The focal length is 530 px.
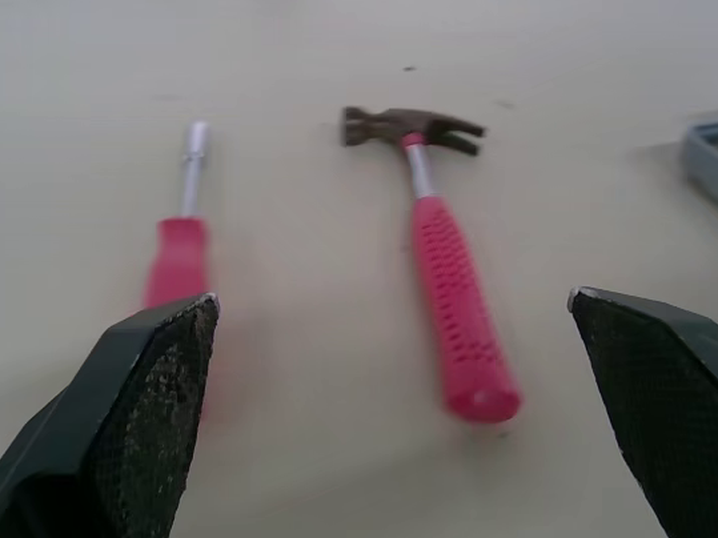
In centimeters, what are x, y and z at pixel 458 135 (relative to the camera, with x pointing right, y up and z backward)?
(5.0, 6.7, -26.3)

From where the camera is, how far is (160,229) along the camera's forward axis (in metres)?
0.18

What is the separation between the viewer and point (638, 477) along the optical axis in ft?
0.27

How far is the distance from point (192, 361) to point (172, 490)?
0.068 ft

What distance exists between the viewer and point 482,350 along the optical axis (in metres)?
0.15

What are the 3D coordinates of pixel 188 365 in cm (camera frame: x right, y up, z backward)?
(-2.8, -1.6, -8.6)

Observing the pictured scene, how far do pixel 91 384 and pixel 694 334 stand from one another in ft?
0.26

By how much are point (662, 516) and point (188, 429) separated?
0.237ft

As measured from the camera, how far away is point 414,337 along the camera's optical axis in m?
0.17

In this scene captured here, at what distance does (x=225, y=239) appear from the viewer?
19.3 cm

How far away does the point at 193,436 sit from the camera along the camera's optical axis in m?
0.09

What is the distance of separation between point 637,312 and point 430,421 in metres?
0.08

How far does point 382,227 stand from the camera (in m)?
0.21

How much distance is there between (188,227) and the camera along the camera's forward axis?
18.4cm

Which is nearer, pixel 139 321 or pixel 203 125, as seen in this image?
pixel 139 321

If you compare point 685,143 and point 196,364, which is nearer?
point 196,364

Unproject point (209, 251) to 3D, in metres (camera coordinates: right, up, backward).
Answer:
(-0.054, 0.007, -0.188)

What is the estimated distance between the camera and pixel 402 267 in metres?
0.19

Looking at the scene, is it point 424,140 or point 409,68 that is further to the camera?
point 409,68

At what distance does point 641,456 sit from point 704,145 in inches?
8.97

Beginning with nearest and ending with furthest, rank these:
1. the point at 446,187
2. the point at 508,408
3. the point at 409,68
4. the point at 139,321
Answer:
the point at 139,321
the point at 508,408
the point at 446,187
the point at 409,68

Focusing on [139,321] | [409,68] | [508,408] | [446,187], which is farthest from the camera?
[409,68]
